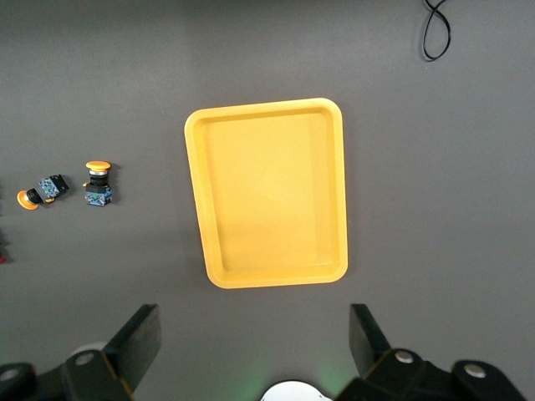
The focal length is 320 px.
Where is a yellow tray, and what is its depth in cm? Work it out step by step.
Location: (266, 162)
Edges: (261, 104), (276, 285)
Span in pixels = √((276 - 261)² + (285 - 104)²) = 182 px
Actual span ≈ 33.4 cm
Depth = focal length · actual span / span in pixels = 320 · 33.4 / 182 = 58.7 cm
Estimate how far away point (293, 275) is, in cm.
62.2
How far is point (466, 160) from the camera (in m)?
0.565
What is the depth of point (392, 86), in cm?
54.1
